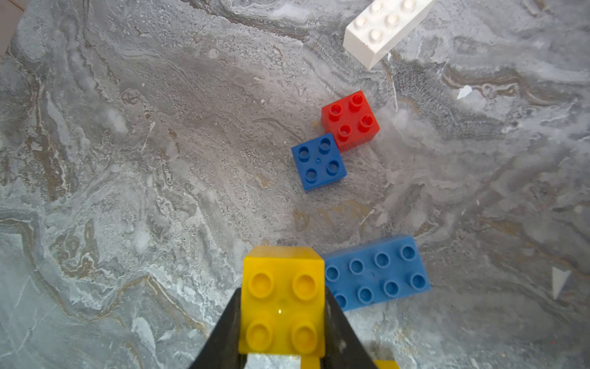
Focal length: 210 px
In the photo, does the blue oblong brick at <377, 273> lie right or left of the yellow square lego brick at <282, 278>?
right
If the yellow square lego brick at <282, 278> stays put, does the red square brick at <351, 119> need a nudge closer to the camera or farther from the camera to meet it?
closer
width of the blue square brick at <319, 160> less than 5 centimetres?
yes
